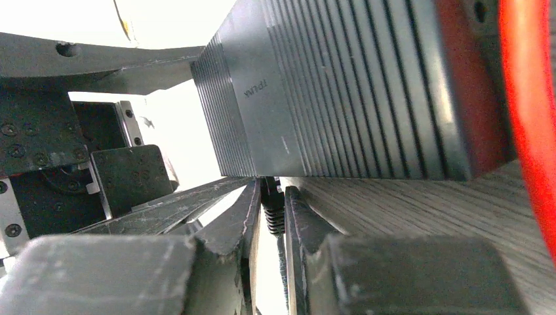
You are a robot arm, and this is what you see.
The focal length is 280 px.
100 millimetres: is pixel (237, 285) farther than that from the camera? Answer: No
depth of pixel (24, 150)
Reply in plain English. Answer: The range from the camera to pixel (24, 150) is 130 millimetres.
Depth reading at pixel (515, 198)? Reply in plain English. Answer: The camera sees pixel (515, 198) at a depth of 65 millimetres.
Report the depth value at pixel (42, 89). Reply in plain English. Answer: In this image, the depth of pixel (42, 89) is roughly 140 millimetres.
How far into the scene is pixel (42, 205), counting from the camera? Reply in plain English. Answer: Relative to the camera, pixel (42, 205) sits at a depth of 143 millimetres.
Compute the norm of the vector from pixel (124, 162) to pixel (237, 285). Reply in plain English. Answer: The Euclidean distance from pixel (124, 162) to pixel (237, 285) measures 141 millimetres.
